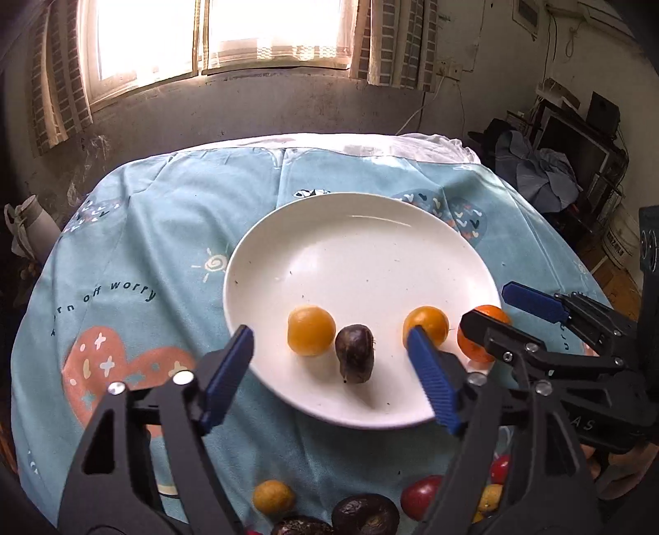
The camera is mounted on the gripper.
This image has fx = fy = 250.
Report the depth value at the point at (502,284). Answer: 25.1 cm
Can you measure the point at (502,284) to the point at (500,372)? Answer: 11.3 cm
Report the depth value at the point at (293,307). Answer: 21.9 cm
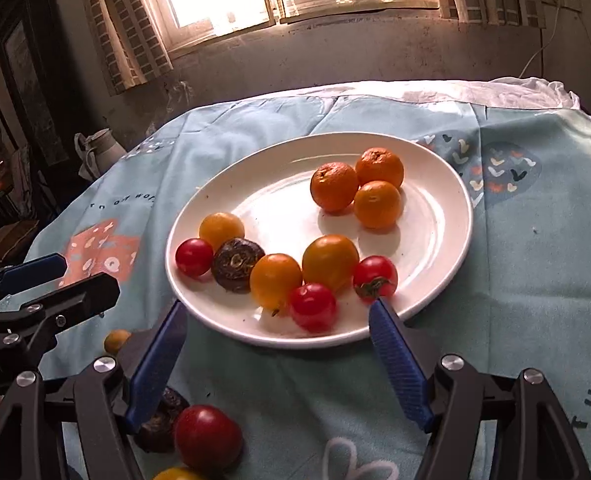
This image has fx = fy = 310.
Report the depth value at the point at (273,310). Answer: 19.6 cm
Can you measure the point at (359,301) to the point at (196,430)? Answer: 12.9 cm
Report the depth value at the point at (196,430). Answer: 13.1 cm
